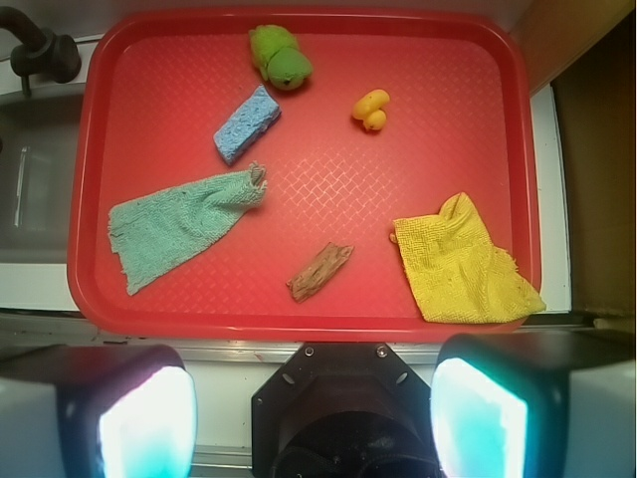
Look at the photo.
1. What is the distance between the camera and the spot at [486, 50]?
310 mm
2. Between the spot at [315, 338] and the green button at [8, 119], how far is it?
I can't answer that: there isn't a green button in the photo.
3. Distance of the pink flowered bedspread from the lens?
This image doesn't seem to have a pink flowered bedspread in it.
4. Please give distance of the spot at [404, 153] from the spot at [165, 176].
225 mm
